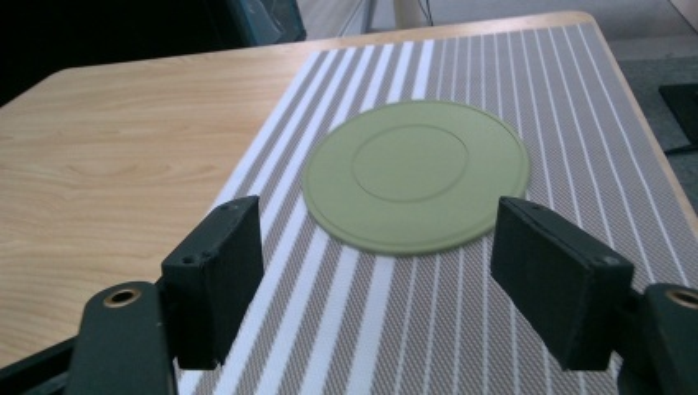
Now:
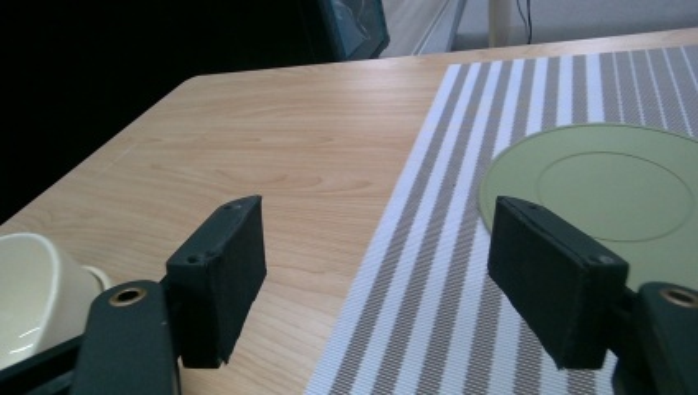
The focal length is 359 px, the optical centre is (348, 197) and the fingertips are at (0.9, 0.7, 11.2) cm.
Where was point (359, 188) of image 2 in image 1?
[203, 173]
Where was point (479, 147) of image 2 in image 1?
[318, 126]
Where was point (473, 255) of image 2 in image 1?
[285, 234]
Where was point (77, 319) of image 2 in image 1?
out of view
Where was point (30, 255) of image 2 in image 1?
out of view
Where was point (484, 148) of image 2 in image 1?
[322, 127]
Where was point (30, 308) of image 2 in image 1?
out of view
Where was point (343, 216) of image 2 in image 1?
[181, 201]
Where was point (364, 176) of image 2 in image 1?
[210, 161]
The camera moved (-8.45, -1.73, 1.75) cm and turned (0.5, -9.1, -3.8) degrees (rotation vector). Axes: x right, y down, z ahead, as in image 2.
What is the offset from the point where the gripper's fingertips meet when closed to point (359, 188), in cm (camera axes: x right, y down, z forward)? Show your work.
Same point in image 1: (203, 173)
Lens distortion: small
Without the rotation = (203, 173) rotated by (-0.5, 9.1, 3.8) degrees = (268, 170)
Shift in x = 268 - 359 = -91 px
Pixels from centre = 268 - 348 = -80 px
Depth = (focal length * move right - pixels from centre * move ahead) / shift = (359 * (-8.45) - (-80) * 1.75) / (-91) = (-3033.55 - (-140)) / (-91) = -2893.55 / (-91) = 31.8 cm
Right of the camera = (x - centre x) * depth / focal length = (359 - 348) * 31.8 / 359 = 1.0 cm
Down from the camera = (y - centre y) * depth / focal length = (188 - 197) * 31.8 / 359 = -0.8 cm
Offset = (right, down, depth) - fingertips = (1.0, -0.8, 31.8) - (0.9, 0.7, 11.2) = (0.1, -1.5, 20.6) cm
Between the fingers? no
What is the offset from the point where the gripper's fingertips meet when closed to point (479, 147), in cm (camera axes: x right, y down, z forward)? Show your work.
Same point in image 1: (318, 126)
Lens distortion: small
Without the rotation = (318, 126) rotated by (-0.5, 9.1, 3.8) degrees = (380, 129)
Shift in x = 380 - 479 = -99 px
Pixels from centre = 380 - 348 = 32 px
Depth = (focal length * move right - pixels from centre * move ahead) / shift = (359 * (-8.45) - 32 * 1.75) / (-99) = (-3033.55 - 56) / (-99) = -3089.55 / (-99) = 31.2 cm
Right of the camera = (x - centre x) * depth / focal length = (479 - 348) * 31.2 / 359 = 11.4 cm
Down from the camera = (y - centre y) * depth / focal length = (147 - 197) * 31.2 / 359 = -4.3 cm
Offset = (right, down, depth) - fingertips = (11.4, -4.3, 31.2) - (0.9, 0.7, 11.2) = (10.5, -5.0, 20.0) cm
Between the fingers? no
